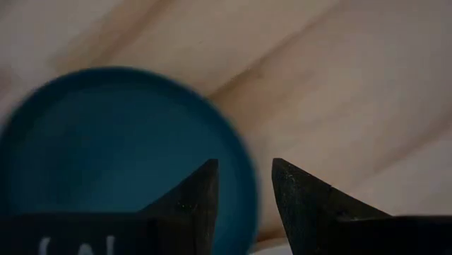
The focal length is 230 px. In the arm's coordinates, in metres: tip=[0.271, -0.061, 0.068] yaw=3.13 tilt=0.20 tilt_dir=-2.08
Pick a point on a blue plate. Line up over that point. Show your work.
Blue plate: at (114, 132)
Where the gripper would land: (231, 138)
Error right in the image ≈ -0.091 m
Error up in the image ≈ 0.006 m
Image right, in the arm's axes = (cos(yaw), sin(yaw)) = (cos(3.13), sin(3.13)) = (-1.000, 0.012)
Image up, in the arm's axes = (-sin(yaw), cos(yaw)) = (-0.012, -1.000)
Move = error right × image right + error up × image up = -0.091 × (-1.000, 0.012) + 0.006 × (-0.012, -1.000) = (0.091, -0.007) m
Target = tip + move = (0.271, -0.061) + (0.091, -0.007) = (0.362, -0.068) m
Distance to move = √(0.091² + (-0.007)²) = 0.091 m
Lined up before the move (within 0.02 m)? 0.091 ≥ 0.02, so no
